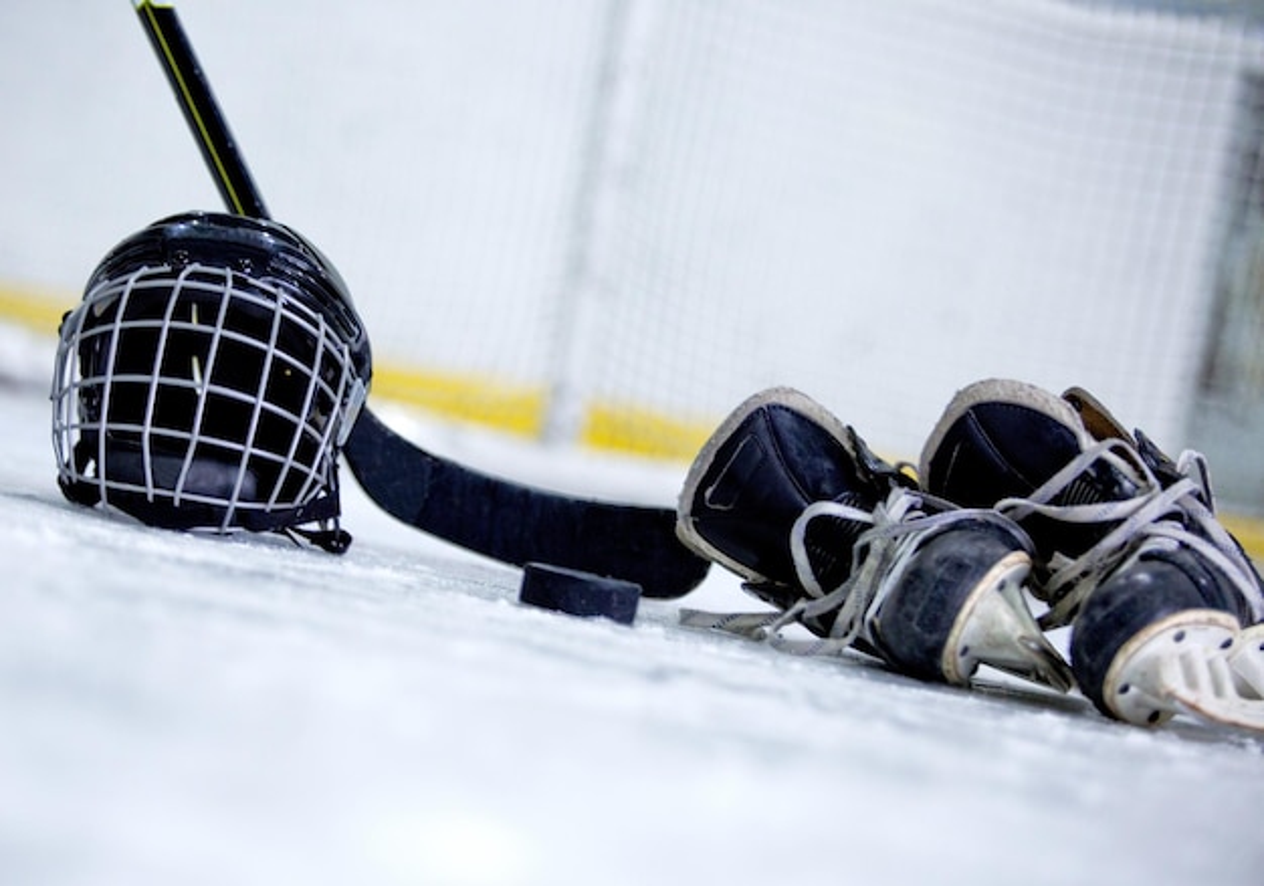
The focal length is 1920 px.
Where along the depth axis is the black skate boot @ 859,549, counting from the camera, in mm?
1252 millimeters
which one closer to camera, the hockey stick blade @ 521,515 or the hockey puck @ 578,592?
the hockey puck
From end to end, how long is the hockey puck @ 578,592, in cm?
7.4 centimeters
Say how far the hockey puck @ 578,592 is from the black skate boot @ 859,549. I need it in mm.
185 millimeters
